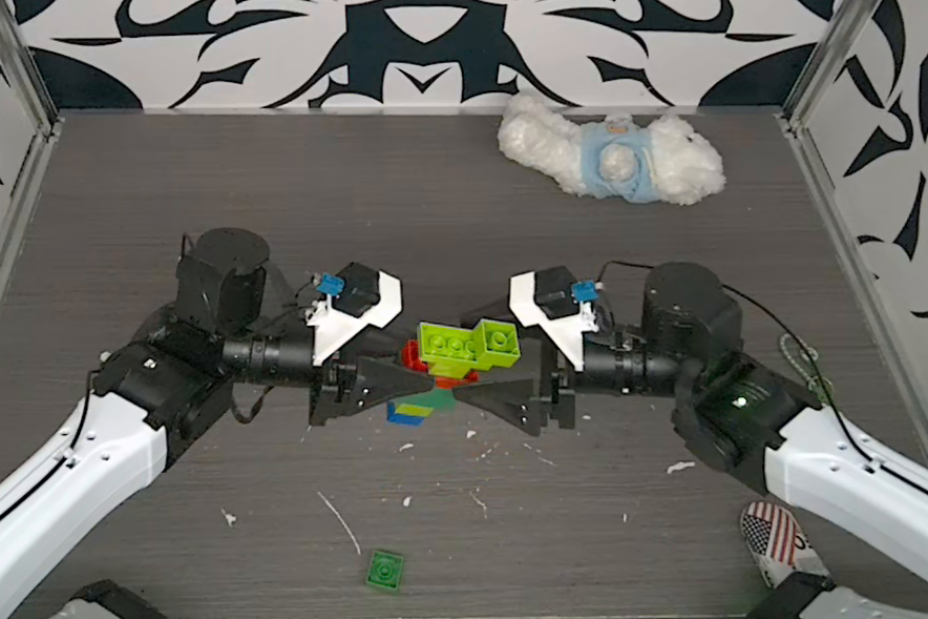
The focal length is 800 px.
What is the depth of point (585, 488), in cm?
87.9
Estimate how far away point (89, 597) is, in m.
0.66
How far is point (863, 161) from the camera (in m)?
1.12
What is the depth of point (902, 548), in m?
0.50
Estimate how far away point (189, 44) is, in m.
1.17
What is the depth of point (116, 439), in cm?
52.6
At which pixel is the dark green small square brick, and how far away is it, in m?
(385, 569), 0.802 m
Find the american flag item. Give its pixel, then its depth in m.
(774, 538), 0.810 m
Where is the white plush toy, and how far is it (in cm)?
(615, 158), 101.2 cm
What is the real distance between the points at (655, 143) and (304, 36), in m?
0.52
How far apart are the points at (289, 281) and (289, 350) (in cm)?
6.2
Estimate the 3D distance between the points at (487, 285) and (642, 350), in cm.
14.6
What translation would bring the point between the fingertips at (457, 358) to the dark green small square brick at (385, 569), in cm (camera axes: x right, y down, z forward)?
-6.3, 23.4, 10.9
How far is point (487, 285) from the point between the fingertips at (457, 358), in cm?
10.2
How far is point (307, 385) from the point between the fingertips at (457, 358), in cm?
13.4
